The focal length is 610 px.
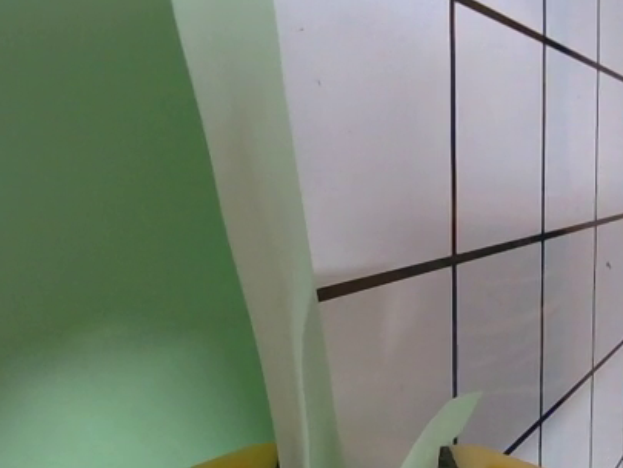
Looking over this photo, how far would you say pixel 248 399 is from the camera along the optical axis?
15.3 centimetres

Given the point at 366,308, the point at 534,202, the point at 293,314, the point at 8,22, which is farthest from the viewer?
the point at 534,202

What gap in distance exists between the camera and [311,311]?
0.547 feet

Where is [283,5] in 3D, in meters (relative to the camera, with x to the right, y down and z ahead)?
(-0.007, -0.058, 0.158)

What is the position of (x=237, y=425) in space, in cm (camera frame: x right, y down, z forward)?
(-1.8, 4.7, 15.0)

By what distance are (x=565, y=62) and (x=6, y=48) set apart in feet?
0.98

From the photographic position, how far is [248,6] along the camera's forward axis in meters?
0.15

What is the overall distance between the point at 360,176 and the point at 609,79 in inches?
11.67

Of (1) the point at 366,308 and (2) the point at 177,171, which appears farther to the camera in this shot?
(1) the point at 366,308

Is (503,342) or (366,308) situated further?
(503,342)

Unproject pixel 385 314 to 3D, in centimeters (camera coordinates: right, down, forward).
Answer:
(2.4, 2.7, 19.9)

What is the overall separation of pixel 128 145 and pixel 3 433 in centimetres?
5.7

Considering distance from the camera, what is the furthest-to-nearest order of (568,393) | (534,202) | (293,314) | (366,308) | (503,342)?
(568,393), (534,202), (503,342), (366,308), (293,314)

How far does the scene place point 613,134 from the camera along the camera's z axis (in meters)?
0.41

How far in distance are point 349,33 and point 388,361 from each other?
0.342 ft

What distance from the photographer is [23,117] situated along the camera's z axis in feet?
0.36

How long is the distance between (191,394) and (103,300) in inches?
1.25

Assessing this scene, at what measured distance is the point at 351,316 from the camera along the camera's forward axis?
0.18 m

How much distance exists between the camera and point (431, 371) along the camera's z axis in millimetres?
223

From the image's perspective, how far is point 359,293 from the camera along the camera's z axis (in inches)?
7.36

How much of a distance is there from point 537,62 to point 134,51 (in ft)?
0.75

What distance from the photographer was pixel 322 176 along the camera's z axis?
0.17 m

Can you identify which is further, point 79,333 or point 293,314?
point 293,314
